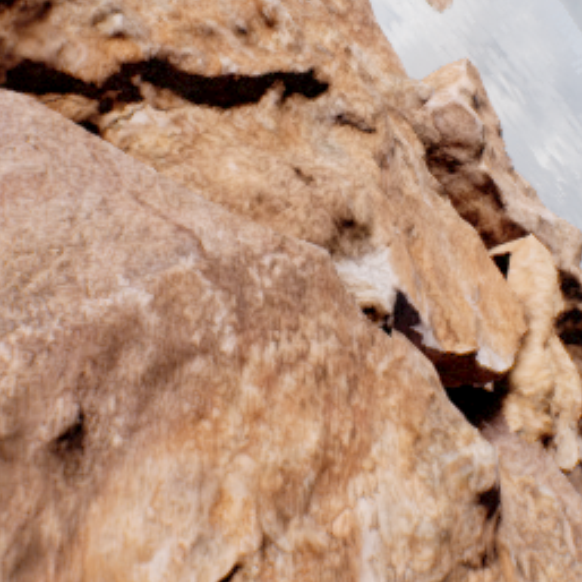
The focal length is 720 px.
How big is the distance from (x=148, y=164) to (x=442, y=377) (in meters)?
25.6

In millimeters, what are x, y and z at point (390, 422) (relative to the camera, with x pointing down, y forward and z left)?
(4946, 30327, -4133)

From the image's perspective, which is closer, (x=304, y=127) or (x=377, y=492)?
(x=377, y=492)

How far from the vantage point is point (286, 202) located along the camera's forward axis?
31581 mm

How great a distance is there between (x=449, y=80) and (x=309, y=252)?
49.3 metres

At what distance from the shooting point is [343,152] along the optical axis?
4016 cm

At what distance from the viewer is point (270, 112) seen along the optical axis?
3721cm

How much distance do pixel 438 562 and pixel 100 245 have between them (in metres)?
17.4

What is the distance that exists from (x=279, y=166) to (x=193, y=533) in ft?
58.7

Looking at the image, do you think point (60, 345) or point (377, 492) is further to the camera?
point (377, 492)

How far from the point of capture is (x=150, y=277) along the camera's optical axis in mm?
21659

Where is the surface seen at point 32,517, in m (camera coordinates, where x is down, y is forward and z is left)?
(4.48, 17.13, 5.29)

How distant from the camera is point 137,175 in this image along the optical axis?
2659 centimetres

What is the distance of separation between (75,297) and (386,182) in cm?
2719

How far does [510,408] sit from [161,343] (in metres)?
38.1

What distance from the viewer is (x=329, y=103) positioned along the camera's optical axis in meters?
41.7

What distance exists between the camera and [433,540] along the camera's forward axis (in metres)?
29.1

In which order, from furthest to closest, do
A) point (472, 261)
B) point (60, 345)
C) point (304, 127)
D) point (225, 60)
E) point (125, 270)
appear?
point (472, 261), point (304, 127), point (225, 60), point (125, 270), point (60, 345)

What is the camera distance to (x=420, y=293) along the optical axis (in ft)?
126

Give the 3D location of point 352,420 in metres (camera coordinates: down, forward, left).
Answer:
(4.49, 28.26, -2.41)

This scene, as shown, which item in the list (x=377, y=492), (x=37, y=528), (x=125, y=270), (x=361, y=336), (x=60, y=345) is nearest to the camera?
(x=37, y=528)

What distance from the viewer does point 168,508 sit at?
67.0 feet

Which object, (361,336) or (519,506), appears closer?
(361,336)
